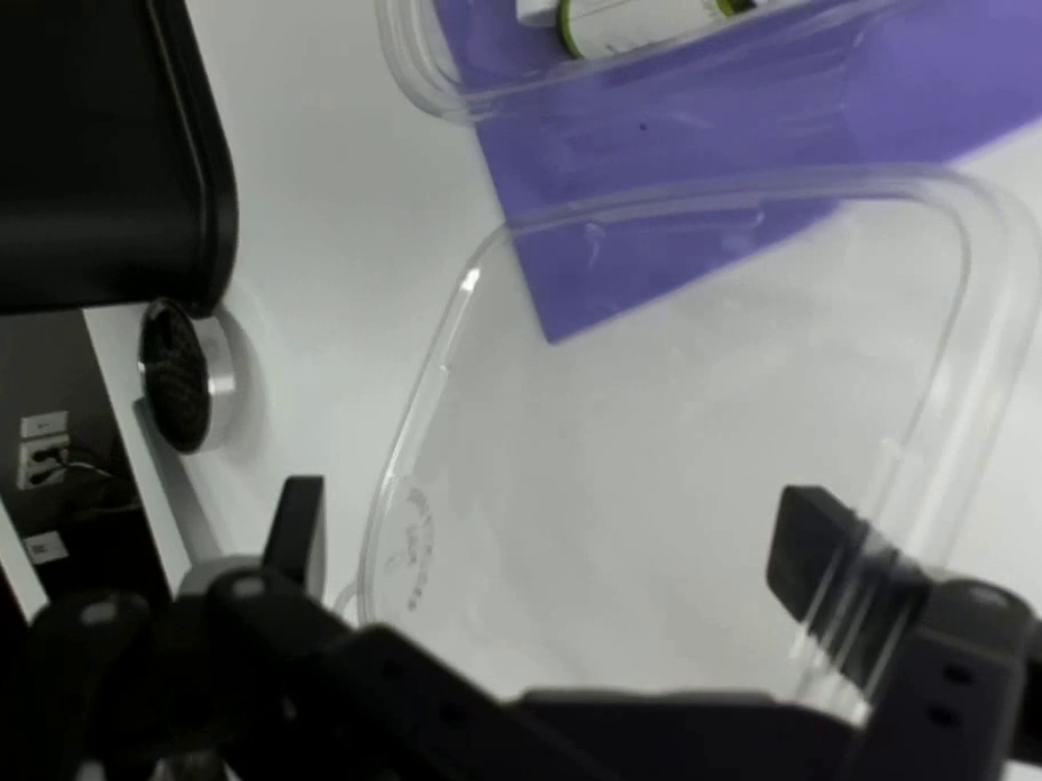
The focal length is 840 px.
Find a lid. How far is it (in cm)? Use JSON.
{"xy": [755, 335], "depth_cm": 24.9}
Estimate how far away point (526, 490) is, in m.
0.33
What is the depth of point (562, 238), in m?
0.29
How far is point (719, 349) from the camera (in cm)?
25.8
